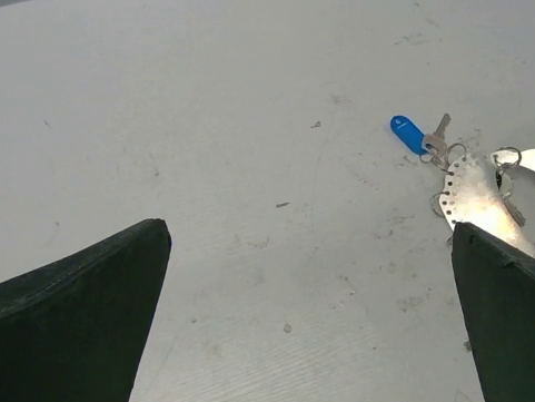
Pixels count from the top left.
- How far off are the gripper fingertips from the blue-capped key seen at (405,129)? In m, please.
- 0.34 meters
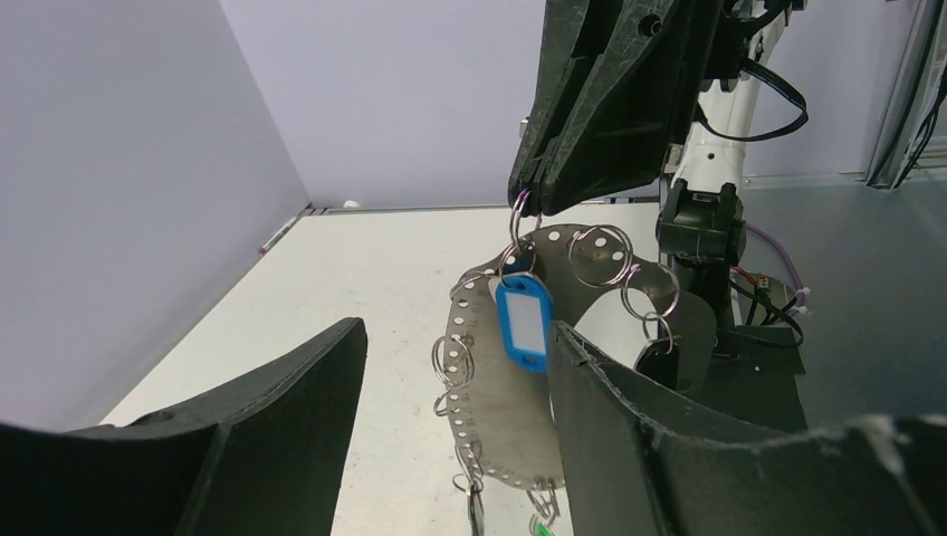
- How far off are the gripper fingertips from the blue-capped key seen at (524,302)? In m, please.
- 0.04 meters
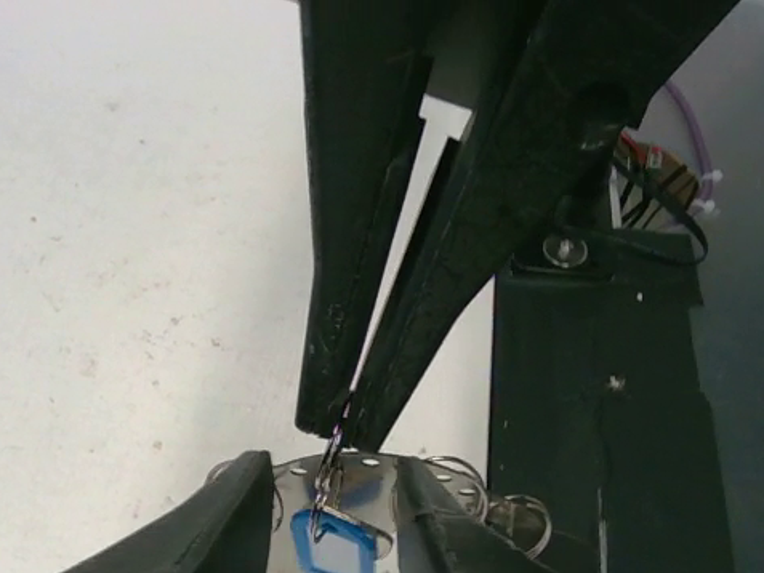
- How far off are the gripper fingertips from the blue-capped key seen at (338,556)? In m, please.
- 0.03 meters
